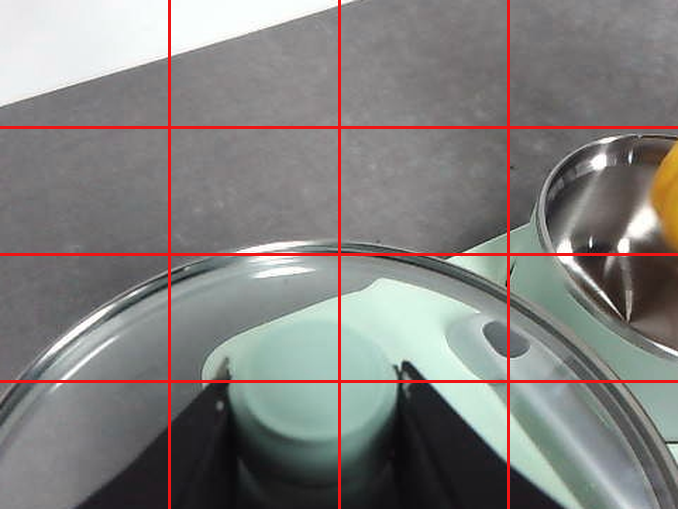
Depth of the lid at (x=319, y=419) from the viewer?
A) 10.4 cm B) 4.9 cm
A
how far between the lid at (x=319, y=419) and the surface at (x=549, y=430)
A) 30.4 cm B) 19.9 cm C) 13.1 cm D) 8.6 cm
D
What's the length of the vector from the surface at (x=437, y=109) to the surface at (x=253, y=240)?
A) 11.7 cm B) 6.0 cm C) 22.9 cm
C
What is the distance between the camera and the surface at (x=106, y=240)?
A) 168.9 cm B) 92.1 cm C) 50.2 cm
C
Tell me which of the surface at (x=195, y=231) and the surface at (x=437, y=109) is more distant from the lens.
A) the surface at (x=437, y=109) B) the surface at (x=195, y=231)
A
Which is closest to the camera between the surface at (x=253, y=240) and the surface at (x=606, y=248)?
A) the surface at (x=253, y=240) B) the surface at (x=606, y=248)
B
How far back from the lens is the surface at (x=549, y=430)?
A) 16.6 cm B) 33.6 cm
A
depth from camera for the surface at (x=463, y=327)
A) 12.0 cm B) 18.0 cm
B
